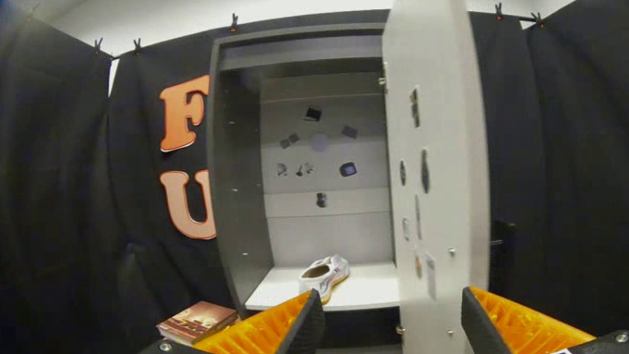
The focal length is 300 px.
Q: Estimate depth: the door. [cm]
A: approximately 25 centimetres
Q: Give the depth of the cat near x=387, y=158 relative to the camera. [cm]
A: not in this picture
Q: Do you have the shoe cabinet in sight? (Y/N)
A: Y
